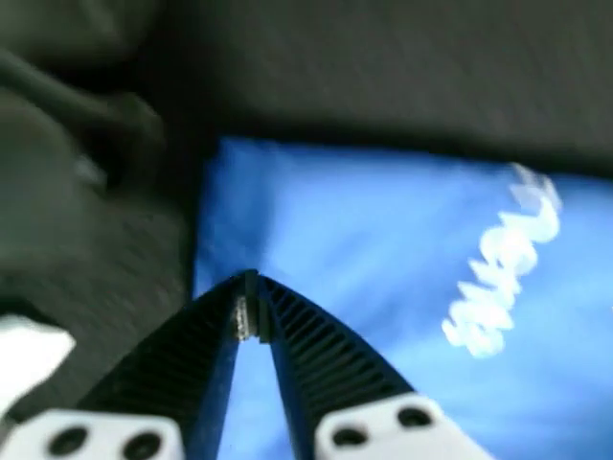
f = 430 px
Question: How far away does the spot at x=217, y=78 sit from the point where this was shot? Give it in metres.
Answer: The depth is 0.108 m.

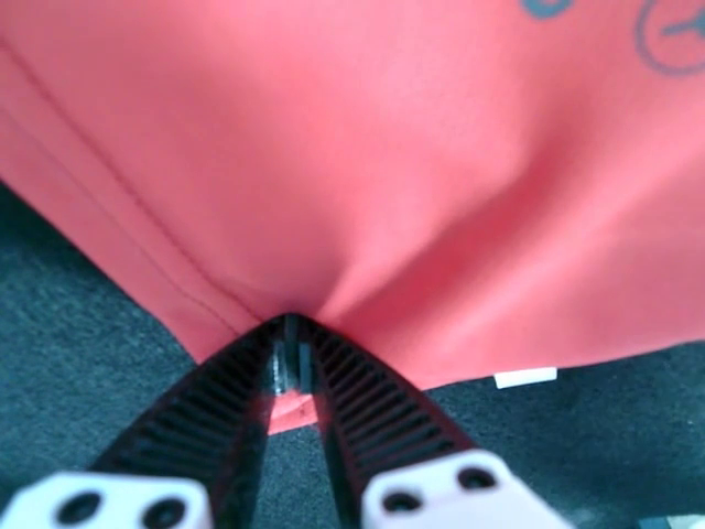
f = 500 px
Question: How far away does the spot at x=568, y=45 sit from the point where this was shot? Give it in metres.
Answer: The depth is 0.098 m.

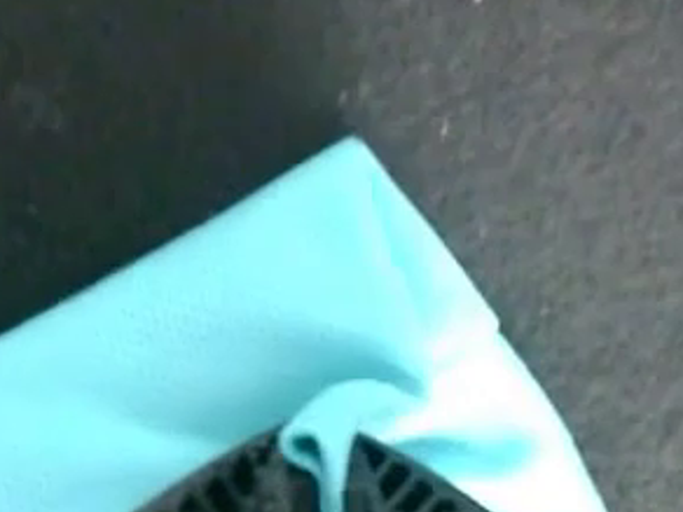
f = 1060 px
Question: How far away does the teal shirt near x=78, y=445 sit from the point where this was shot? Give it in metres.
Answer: The depth is 0.142 m.

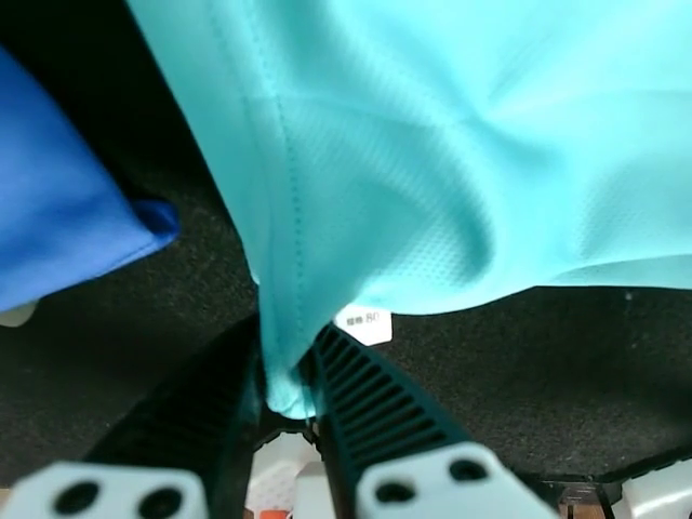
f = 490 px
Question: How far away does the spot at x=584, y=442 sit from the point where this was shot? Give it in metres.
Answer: The depth is 0.226 m.

